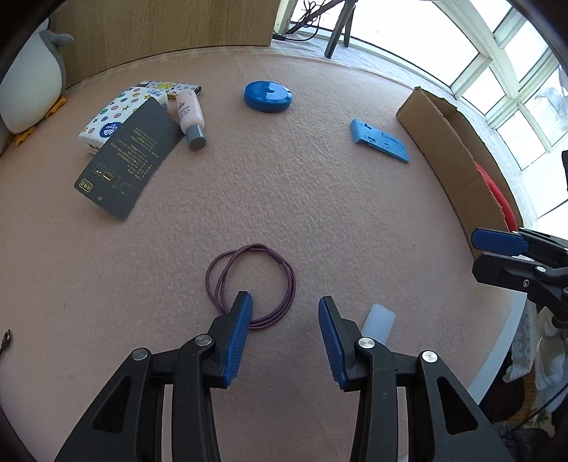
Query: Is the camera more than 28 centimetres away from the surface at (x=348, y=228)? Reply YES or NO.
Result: NO
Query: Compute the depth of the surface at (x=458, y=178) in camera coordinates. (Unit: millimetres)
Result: Approximately 197 millimetres
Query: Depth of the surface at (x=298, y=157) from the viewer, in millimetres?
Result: Approximately 173 millimetres
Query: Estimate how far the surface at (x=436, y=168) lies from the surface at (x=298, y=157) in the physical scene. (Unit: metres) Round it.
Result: Approximately 0.20 metres
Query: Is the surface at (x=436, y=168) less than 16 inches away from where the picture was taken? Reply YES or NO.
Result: YES
